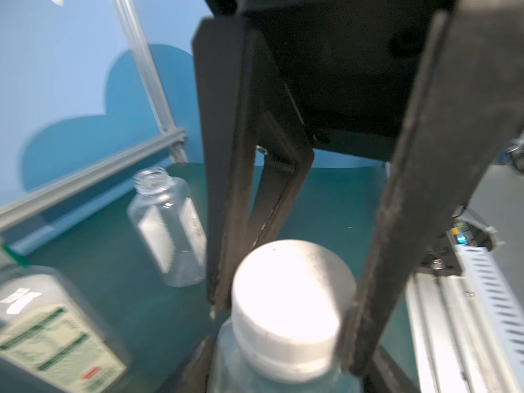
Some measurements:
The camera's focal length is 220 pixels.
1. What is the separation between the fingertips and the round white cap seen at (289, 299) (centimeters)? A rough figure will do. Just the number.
4
